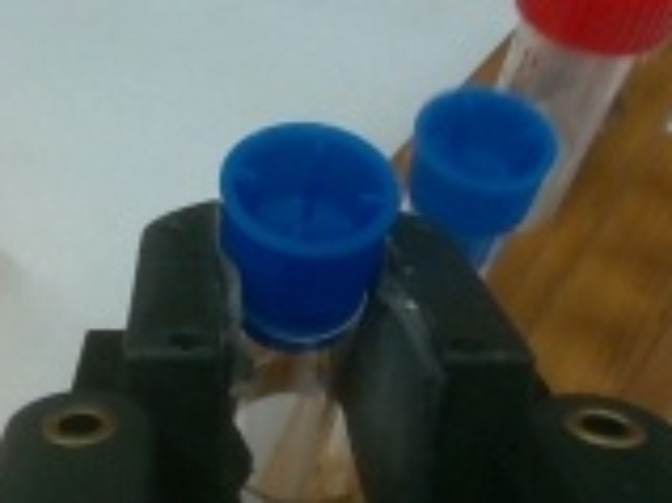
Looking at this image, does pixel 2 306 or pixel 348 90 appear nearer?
pixel 2 306

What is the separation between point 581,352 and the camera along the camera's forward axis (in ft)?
0.748

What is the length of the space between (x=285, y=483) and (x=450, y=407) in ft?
0.112

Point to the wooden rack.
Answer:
(657, 302)

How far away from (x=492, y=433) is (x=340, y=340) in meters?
0.020

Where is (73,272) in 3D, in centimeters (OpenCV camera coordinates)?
(-7.3, 0.6, 24.7)

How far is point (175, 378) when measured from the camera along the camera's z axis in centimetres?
7.5

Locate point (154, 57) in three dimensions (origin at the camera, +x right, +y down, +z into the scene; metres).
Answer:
(-0.065, -0.069, 0.320)

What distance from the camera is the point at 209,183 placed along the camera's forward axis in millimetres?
278

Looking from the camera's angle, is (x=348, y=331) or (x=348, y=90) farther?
(x=348, y=90)

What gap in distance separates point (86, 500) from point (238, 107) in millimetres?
253

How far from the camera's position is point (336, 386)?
0.098 meters

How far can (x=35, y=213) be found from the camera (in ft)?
0.855

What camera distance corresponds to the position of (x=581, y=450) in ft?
0.234

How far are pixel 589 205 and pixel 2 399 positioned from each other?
5.62 inches

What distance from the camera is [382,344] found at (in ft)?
0.285

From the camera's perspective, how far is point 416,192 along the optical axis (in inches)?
3.70

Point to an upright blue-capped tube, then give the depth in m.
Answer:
(306, 285), 0.084 m

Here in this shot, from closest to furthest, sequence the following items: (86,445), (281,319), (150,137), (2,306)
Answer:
1. (86,445)
2. (281,319)
3. (2,306)
4. (150,137)
